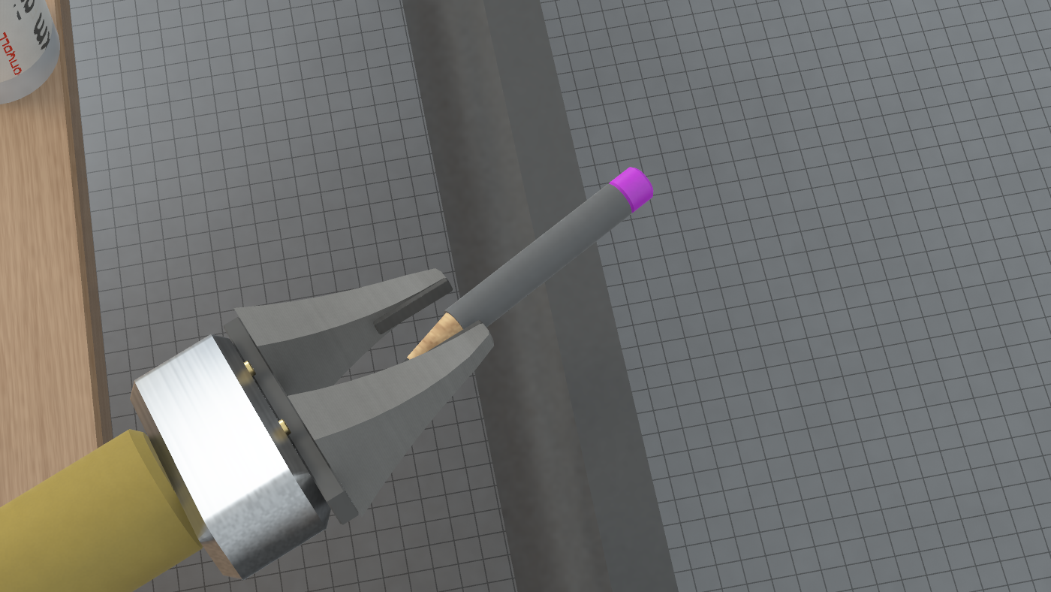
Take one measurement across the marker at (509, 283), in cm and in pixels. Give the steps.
Real size ≈ 8.9 cm
Edges: (418, 355), (646, 178)
Size in pixels = √((646 - 418)² + (355 - 178)²) = 289 px
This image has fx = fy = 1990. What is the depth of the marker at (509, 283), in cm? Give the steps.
Depth = focal length × real size / size in pixels = 1990 × 8.9 / 289 = 61.3 cm
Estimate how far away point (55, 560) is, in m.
0.565
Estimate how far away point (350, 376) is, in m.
1.435
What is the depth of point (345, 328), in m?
0.607
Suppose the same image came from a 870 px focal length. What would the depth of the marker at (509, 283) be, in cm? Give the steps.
Depth = focal length × real size / size in pixels = 870 × 8.9 / 289 = 26.8 cm
